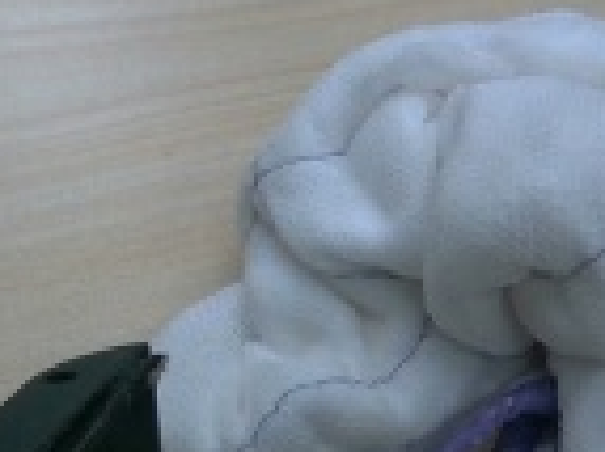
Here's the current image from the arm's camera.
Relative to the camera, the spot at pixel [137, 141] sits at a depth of 0.21 m.
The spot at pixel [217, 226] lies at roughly 0.19 m from the camera.
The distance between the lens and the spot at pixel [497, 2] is 0.25 m.
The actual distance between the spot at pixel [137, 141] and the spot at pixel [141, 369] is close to 0.12 m.
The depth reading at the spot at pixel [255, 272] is 0.16 m.
